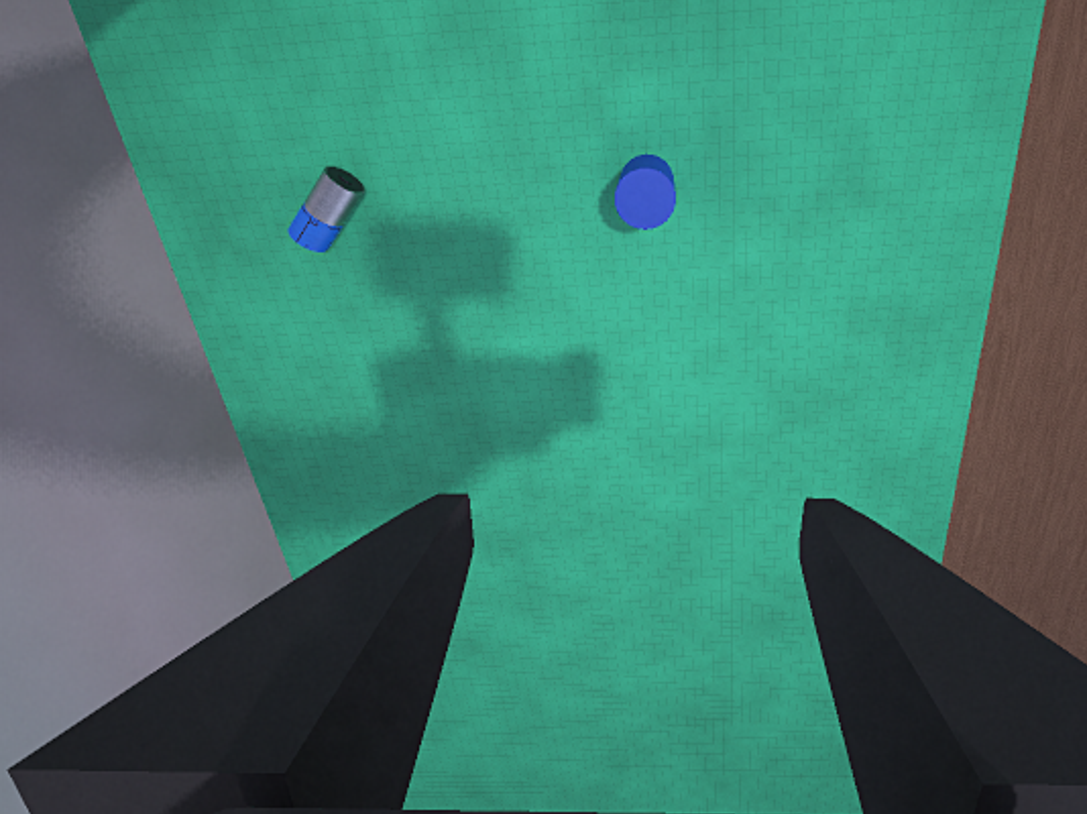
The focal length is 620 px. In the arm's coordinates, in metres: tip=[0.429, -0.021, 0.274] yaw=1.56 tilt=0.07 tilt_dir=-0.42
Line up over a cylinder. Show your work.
Cylinder: pixel (646, 192)
Spot straight below the gripper: (651, 224)
Gap right in the picture ≈ -0.003 m
Gap up in the picture ≈ 0.019 m
Picture right, in the arm's axes = (cos(yaw), sin(yaw)) = (cos(1.56), sin(1.56)) = (0.011, 1.000)
Picture up, in the arm's axes = (-sin(yaw), cos(yaw)) = (-1.000, 0.011)
Move = gap right × picture right + gap up × picture up = -0.003 × (0.011, 1.000) + 0.019 × (-1.000, 0.011) = (-0.019, -0.003) m
Target = tip + move = (0.429, -0.021) + (-0.019, -0.003) = (0.410, -0.024) m
Length of the move = √((-0.019)² + (-0.003)²) = 0.019 m
Lined up before moving (within 0.02 m)? 0.019 < 0.02, so yes
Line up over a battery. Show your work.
Battery: pixel (326, 208)
Spot straight below the gripper: (651, 224)
Gap right in the picture ≈ -0.201 m
Gap up in the picture ≈ 0.000 m
Picture right, in the arm's axes = (cos(yaw), sin(yaw)) = (cos(1.56), sin(1.56)) = (0.011, 1.000)
Picture up, in the arm's axes = (-sin(yaw), cos(yaw)) = (-1.000, 0.011)
Move = gap right × picture right + gap up × picture up = -0.201 × (0.011, 1.000) + 0.000 × (-1.000, 0.011) = (-0.002, -0.201) m
Target = tip + move = (0.429, -0.021) + (-0.002, -0.201) = (0.427, -0.222) m
Length of the move = √((-0.002)² + (-0.201)²) = 0.201 m
Lined up before moving (within 0.02 m)? 0.201 ≥ 0.02, so no
